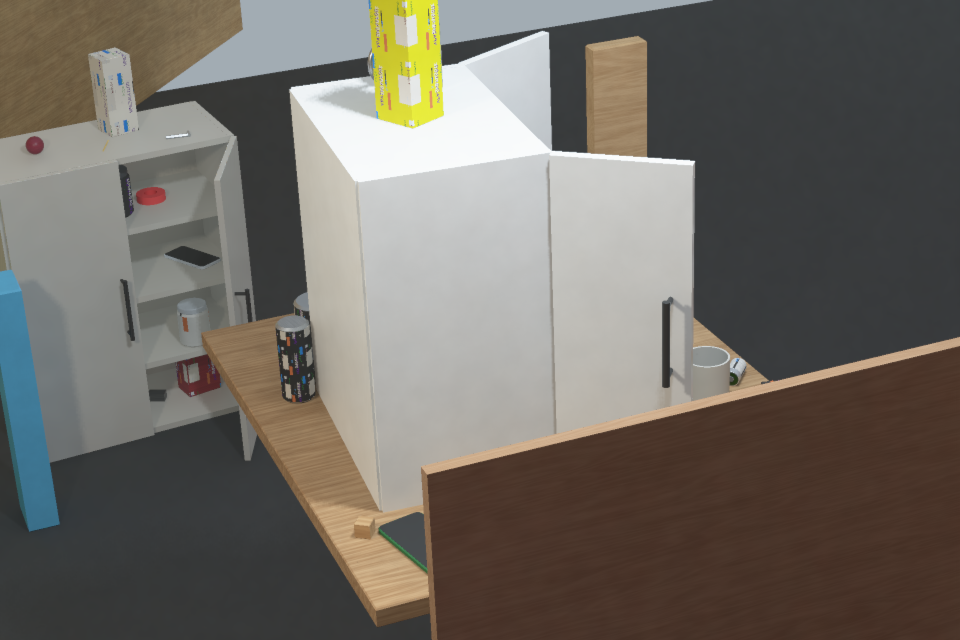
[request] Report the depth value at the point at (491, 556). (in feet) Answer in JSON.
[reply] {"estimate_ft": 7.2}
[request] Camera distance of the can at (295, 359) (feet)? Answer in JSON.
[reply] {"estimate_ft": 9.8}
[request] Is it the point at (370, 600) or the battery at (736, 370) that's farther from the camera? Answer in JSON.
[reply] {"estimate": "battery at (736, 370)"}
[request] What's the difference between how far the point at (528, 112) is and how far the point at (467, 134) is from the camera (feet)? Answer in JSON.
[reply] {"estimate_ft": 1.4}
[request] How far would I have to move to get from the can at (295, 359) to the battery at (736, 370) in a straight line (feet)? Answer in JSON.
[reply] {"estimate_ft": 2.3}
[request] Distance of the block at (364, 527) from the lens (feet)? Answer in JSON.
[reply] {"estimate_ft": 8.7}
[request] What's nearer the camera in this picture, the point at (516, 418) or the point at (759, 477)? Answer in JSON.
[reply] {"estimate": "point at (759, 477)"}
